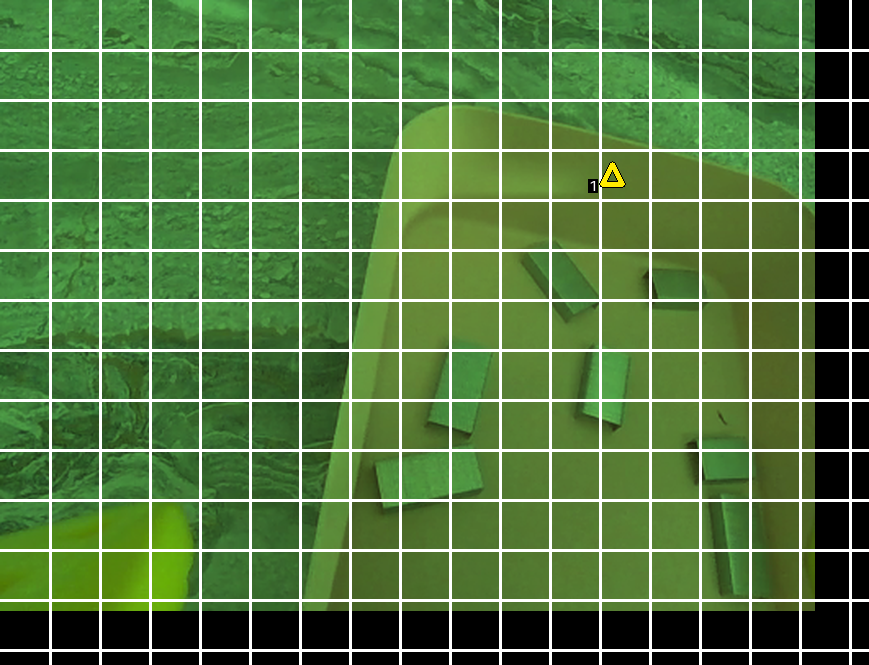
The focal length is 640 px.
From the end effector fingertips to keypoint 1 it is 13.1 centimeters.
